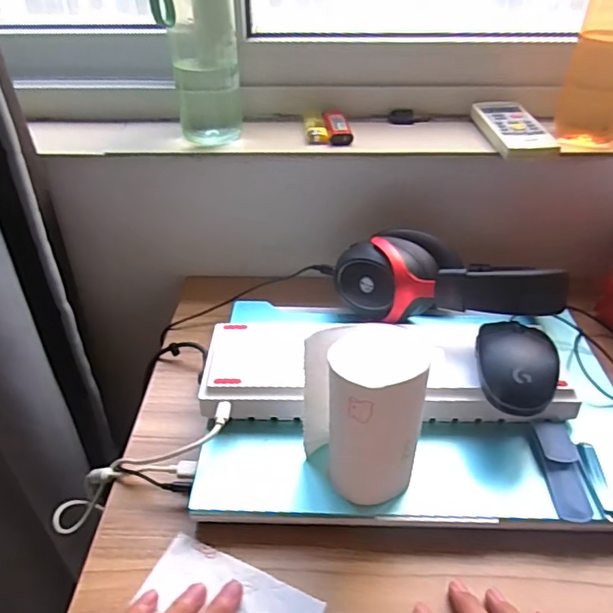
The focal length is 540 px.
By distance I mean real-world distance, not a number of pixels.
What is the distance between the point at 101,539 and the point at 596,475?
0.37 metres

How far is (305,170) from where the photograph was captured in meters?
0.59

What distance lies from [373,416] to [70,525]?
318mm

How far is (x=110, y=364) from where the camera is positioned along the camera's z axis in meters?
0.72

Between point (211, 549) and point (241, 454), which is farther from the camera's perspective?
point (241, 454)

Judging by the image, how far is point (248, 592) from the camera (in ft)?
1.18

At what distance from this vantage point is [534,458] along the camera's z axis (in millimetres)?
421

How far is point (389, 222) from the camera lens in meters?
0.61

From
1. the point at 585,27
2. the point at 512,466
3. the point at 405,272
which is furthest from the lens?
the point at 585,27

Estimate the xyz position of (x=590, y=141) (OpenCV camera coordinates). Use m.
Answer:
(0.315, -0.182, 0.596)

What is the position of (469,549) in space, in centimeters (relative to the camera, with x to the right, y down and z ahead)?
(11.9, 17.8, 39.3)

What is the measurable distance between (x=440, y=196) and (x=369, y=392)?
32.6cm

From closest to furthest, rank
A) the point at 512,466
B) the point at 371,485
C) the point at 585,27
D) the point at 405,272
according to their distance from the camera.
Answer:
1. the point at 371,485
2. the point at 512,466
3. the point at 405,272
4. the point at 585,27

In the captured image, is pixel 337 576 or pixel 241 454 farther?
pixel 241 454

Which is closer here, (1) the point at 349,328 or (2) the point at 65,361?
(1) the point at 349,328

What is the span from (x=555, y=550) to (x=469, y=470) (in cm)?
8.0

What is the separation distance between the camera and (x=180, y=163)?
1.977ft

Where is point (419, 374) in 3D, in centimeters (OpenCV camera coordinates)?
(6.9, 4.2, 33.1)

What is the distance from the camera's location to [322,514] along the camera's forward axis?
395 mm

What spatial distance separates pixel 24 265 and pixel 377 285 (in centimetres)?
34.4

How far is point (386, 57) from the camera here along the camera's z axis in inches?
24.20

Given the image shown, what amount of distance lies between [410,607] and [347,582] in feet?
0.15

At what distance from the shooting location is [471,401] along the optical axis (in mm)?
436
